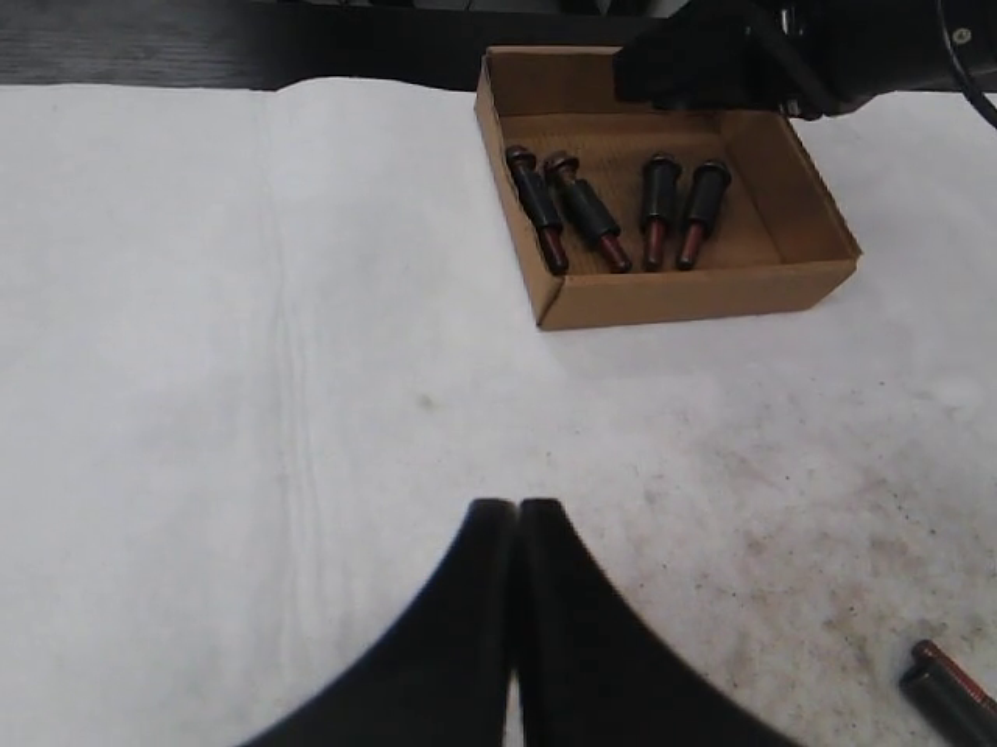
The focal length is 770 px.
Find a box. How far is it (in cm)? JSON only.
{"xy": [686, 298], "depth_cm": 35.7}
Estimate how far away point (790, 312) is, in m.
0.396
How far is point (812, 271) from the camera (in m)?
0.360
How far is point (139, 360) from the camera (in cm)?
30.8
